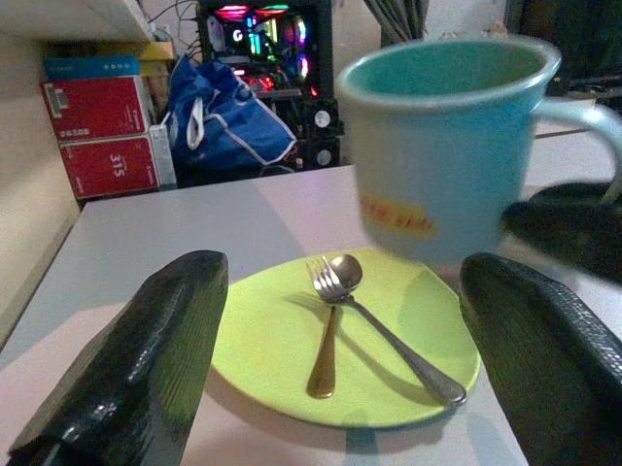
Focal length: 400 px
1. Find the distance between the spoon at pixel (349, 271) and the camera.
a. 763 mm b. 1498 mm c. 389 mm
c
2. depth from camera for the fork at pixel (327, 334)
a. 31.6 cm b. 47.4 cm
a
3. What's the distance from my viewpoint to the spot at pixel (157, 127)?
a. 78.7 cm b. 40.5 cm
a
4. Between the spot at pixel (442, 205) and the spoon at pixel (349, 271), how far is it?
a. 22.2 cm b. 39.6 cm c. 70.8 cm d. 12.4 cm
a
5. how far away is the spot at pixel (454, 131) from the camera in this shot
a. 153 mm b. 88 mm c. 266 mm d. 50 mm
a
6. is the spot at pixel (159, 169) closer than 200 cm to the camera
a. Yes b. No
a
